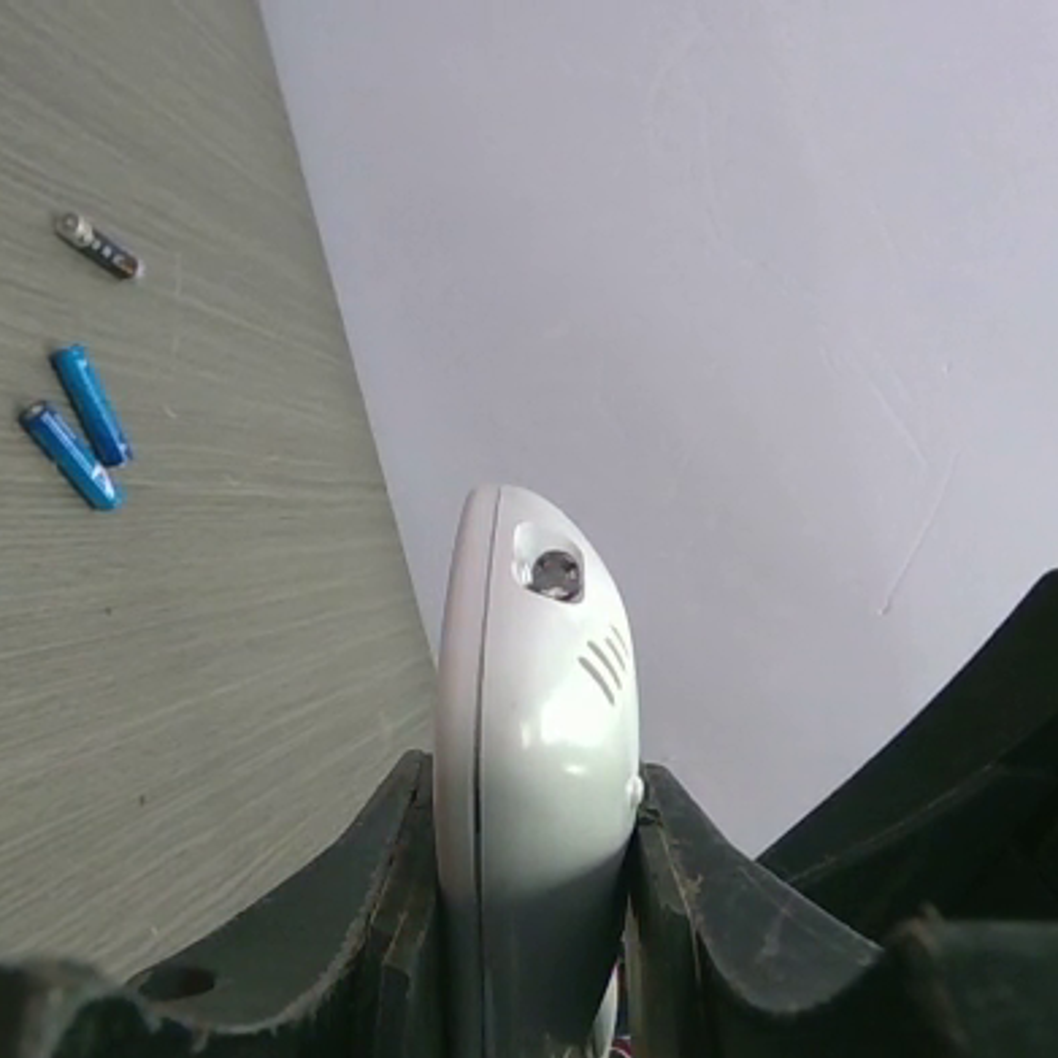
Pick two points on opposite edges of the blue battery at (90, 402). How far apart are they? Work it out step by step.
Actual size ≈ 4.3 cm
Endpoints: (63, 347), (121, 463)
Apparent size = √((121 - 63)² + (463 - 347)²) = 130 px
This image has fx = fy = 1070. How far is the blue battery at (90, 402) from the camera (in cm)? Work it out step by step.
Depth = focal length × actual size / apparent size = 1070 × 4.3 / 130 = 35.4 cm
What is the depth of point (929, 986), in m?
0.04
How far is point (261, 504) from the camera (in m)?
0.51
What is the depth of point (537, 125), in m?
0.71
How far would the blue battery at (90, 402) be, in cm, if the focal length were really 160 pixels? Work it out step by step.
Depth = focal length × actual size / apparent size = 160 × 4.3 / 130 = 5.3 cm
